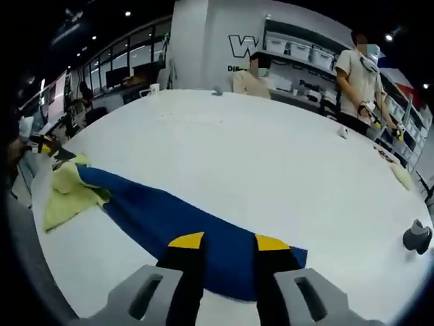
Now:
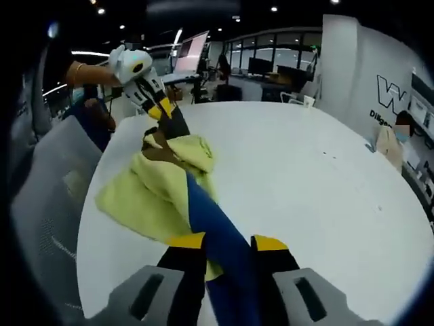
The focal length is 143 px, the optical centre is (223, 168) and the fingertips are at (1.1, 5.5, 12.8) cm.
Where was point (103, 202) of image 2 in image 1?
[48, 222]
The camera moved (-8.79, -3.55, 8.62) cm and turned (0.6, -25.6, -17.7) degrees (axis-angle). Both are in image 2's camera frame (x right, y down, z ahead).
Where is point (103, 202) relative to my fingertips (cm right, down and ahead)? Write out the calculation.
In image 1: (48, 222)
Lens distortion: too large to triangulate
Estimated depth: about 17.7 cm
Right of the camera: about -20.7 cm
Down from the camera: about 5.8 cm
From the fingertips = (right, down, depth) - fingertips = (-20.7, 5.8, 17.7) - (1.1, 5.5, 12.8) = (-21.8, 0.3, 4.9) cm
Between the fingers? no
